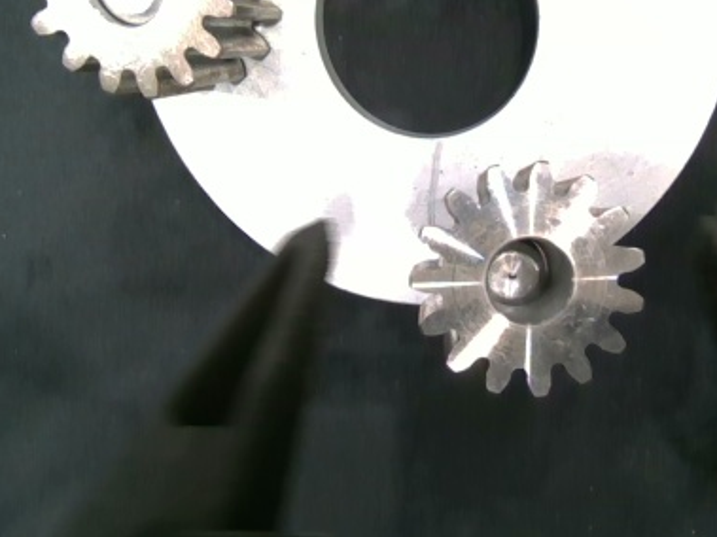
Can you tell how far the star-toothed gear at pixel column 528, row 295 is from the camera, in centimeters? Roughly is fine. ~11 cm
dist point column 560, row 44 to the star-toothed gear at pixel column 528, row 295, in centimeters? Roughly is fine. ~6 cm
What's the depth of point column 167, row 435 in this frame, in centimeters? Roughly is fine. ~8 cm
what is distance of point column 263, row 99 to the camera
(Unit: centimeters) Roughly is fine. ~15 cm
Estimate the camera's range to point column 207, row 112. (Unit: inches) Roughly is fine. ~6 in
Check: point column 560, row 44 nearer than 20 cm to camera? yep
